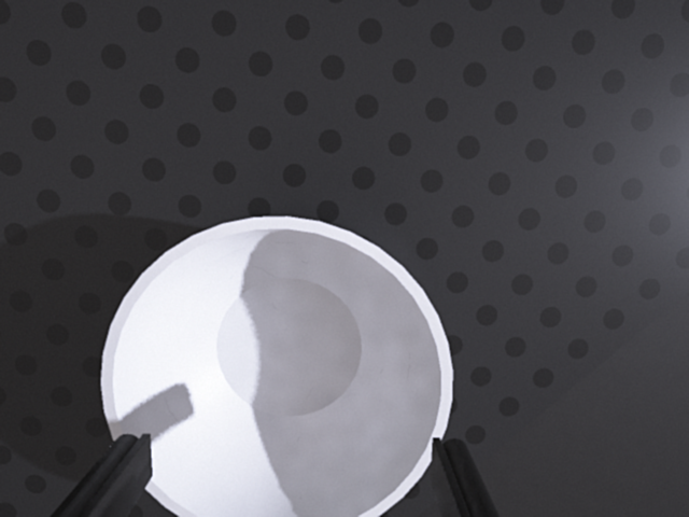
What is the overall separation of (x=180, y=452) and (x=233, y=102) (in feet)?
0.35

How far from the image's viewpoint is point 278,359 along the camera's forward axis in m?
0.15

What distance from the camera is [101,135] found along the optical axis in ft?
0.47

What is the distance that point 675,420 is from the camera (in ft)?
0.55

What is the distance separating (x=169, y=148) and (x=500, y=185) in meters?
0.11

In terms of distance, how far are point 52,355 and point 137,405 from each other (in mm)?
48

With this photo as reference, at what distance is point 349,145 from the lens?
0.15 m

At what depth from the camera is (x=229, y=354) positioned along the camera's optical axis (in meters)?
0.15

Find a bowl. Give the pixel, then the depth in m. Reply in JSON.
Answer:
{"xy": [279, 373], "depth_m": 0.155}

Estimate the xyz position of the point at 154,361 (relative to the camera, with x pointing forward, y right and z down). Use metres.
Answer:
(0.136, -0.056, 0.030)

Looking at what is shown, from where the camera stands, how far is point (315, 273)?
0.15 metres

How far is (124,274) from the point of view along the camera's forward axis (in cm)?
15.2

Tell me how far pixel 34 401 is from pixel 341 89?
5.78 inches

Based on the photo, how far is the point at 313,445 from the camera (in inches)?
6.00

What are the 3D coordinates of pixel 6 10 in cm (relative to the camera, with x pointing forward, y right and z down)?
(13.7, -10.0, -7.4)

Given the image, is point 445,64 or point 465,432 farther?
point 465,432
